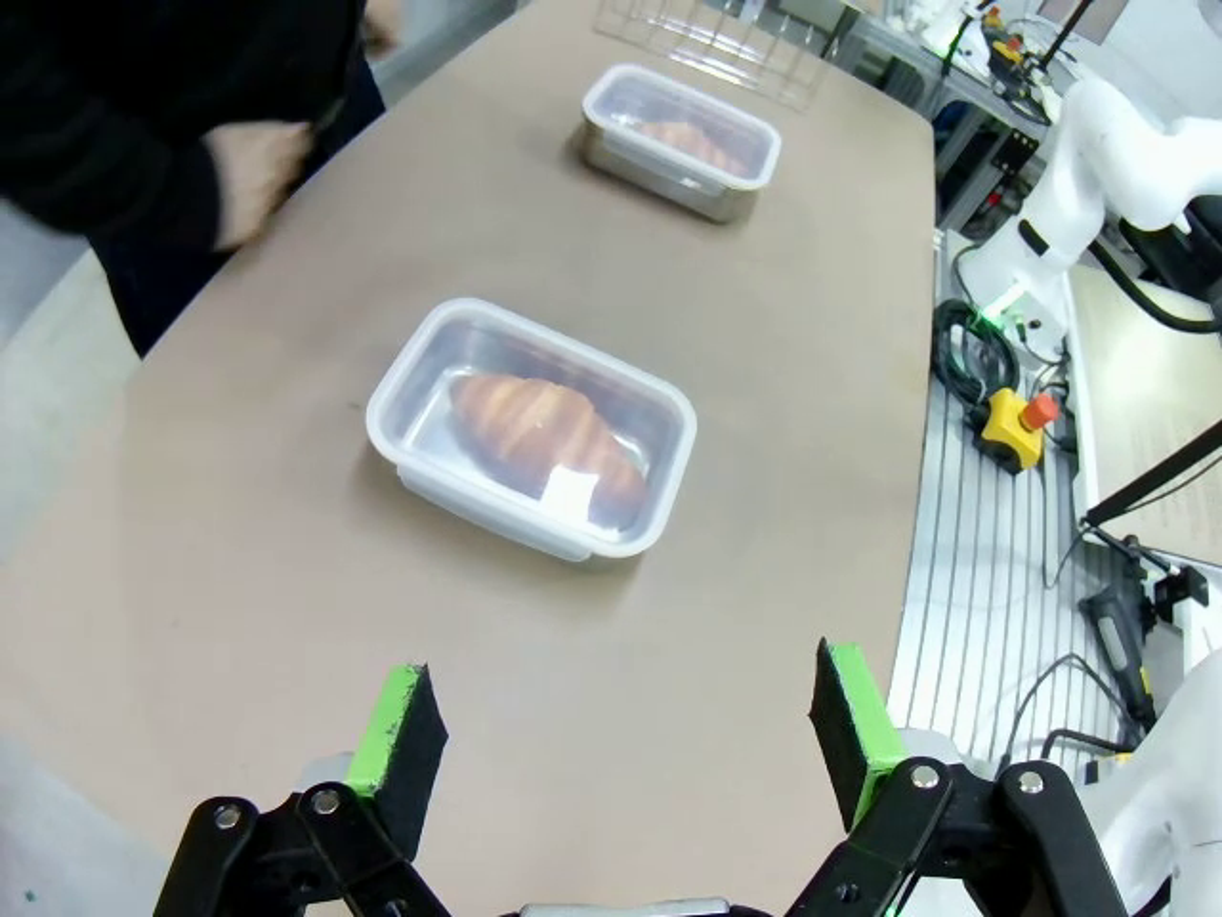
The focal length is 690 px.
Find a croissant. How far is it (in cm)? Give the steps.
Location: (527, 428)
Endpoints: (451, 400), (644, 480)
Span in pixels = sqrt((644 - 451)^2 + (480 - 400)^2) = 209 px
Real span ≈ 14.2 cm
Depth = focal length * real span / span in pixels = 690 * 14.2 / 209 = 46.9 cm
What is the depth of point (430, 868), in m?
0.34
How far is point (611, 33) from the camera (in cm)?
78.9
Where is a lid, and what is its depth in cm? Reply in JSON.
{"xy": [655, 113], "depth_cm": 67.0}
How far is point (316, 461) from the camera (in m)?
0.43
